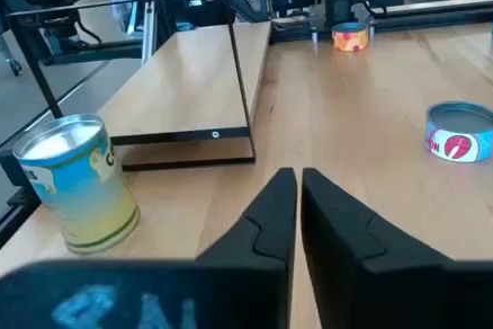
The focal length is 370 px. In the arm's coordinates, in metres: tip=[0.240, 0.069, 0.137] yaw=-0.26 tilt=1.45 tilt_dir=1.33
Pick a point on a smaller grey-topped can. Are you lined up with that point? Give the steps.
Smaller grey-topped can: pixel (463, 122)
Going straight down, the gripper lands: below the image
Offset right in the image: about 0.166 m
Offset up in the image: about 0.232 m
Image right, in the arm's axes = (cos(yaw), sin(yaw)) = (cos(-0.26), sin(-0.26)) = (0.966, -0.257)
Image up, in the arm's axes = (-sin(yaw), cos(yaw)) = (0.257, 0.966)
Move = offset right * image right + offset up * image up = 0.166 * (0.966, -0.257) + 0.232 * (0.257, 0.966) = (0.220, 0.181) m
Goal = tip + move = (0.240, 0.069) + (0.220, 0.181) = (0.460, 0.250) m
Distance to move = sqrt(0.220^2 + 0.181^2) = 0.285 m
Lined up (within 0.02 m)? 0.285 >= 0.02, so no
